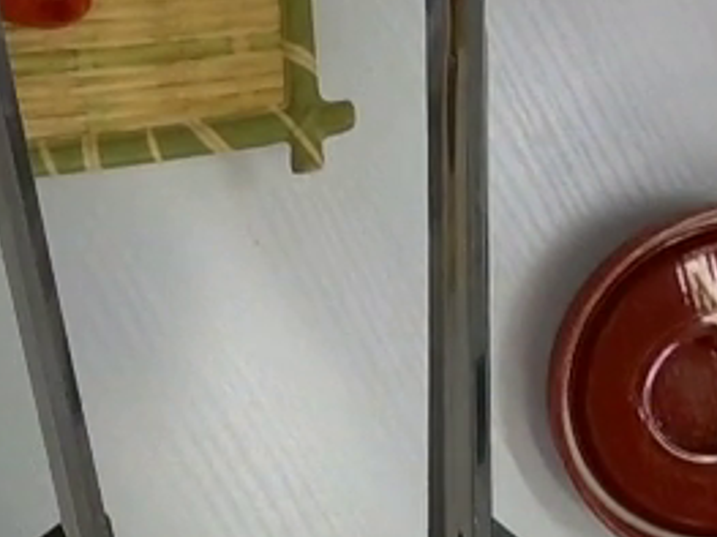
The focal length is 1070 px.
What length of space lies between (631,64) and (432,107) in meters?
0.066

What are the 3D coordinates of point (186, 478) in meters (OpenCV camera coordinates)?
(-0.052, 0.063, 0.315)

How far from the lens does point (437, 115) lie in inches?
12.87

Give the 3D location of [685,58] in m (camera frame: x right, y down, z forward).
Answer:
(0.101, -0.064, 0.349)

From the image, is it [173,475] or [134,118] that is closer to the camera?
[134,118]

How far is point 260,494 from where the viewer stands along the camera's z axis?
1.055 feet

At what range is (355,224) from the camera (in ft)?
1.062

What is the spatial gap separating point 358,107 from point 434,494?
12.2 centimetres

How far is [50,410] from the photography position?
30.2cm

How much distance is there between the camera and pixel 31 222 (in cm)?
29.7

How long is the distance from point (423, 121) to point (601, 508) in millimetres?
132

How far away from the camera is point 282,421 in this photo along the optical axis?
1.057 ft

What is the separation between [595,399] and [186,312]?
0.423 ft

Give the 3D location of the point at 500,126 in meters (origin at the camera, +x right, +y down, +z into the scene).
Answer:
(0.042, -0.042, 0.334)

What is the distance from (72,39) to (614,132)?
166 millimetres

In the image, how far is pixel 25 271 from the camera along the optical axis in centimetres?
29.8

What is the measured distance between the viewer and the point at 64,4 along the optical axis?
27.1 centimetres

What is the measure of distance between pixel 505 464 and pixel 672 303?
0.233ft

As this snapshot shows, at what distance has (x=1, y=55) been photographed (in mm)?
283

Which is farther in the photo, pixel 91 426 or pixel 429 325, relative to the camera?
pixel 429 325

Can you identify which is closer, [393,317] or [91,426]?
[91,426]
